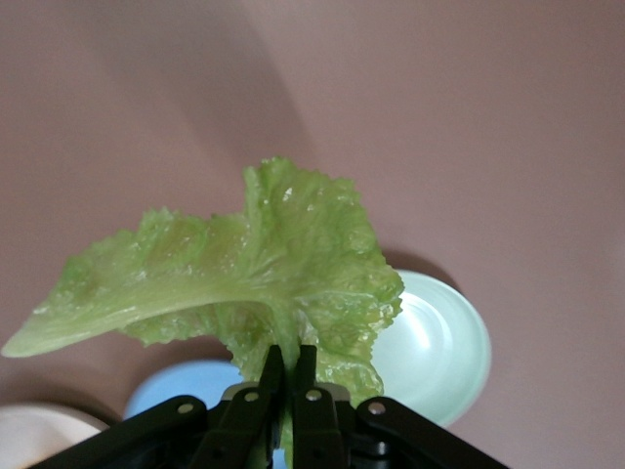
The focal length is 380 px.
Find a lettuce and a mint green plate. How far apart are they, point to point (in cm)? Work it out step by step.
Lettuce: at (287, 273), depth ≈ 14.7 cm
Mint green plate: at (433, 354), depth ≈ 38.9 cm
Gap in the image plane ≈ 16.9 cm
Depth gap = 38.9 - 14.7 = 24.2 cm
Total distance = √(gap in the image plane² + depth gap²) = √(16.9² + 24.2²) = 29.5 cm
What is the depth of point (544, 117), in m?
0.327
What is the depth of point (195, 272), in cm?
14.1
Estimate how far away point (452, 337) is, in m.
0.380
